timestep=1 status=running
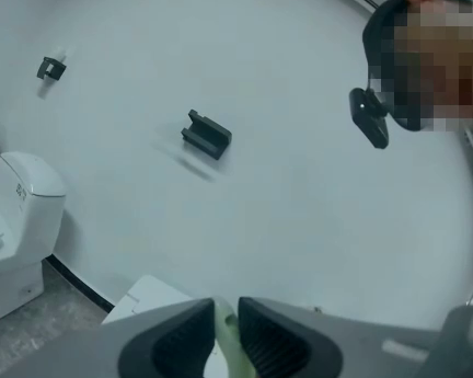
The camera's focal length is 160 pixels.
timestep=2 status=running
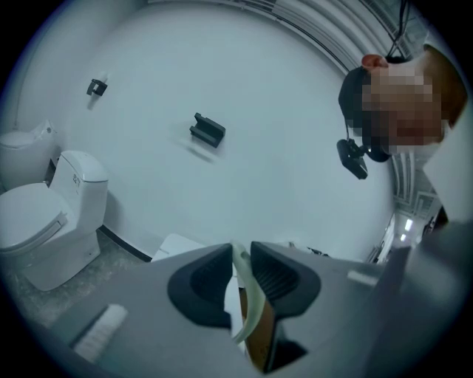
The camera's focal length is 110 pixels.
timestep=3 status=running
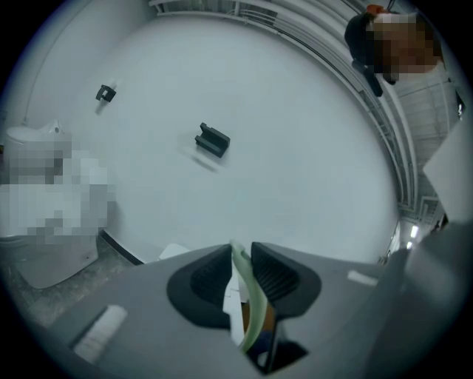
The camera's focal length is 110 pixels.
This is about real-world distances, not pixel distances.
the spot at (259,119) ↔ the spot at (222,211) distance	61.2 centimeters
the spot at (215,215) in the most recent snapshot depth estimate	63.6 centimeters
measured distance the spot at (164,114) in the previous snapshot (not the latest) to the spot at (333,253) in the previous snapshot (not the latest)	197.0 centimeters
